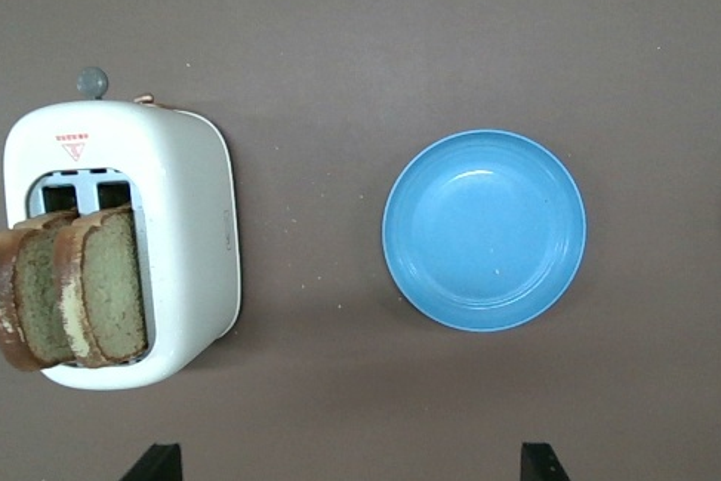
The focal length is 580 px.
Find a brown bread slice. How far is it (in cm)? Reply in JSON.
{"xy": [21, 290], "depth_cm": 36.3}
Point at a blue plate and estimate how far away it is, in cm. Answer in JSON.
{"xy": [484, 213], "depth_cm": 57.4}
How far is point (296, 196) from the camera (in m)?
0.582
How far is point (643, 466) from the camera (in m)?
0.610
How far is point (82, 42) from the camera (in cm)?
56.7
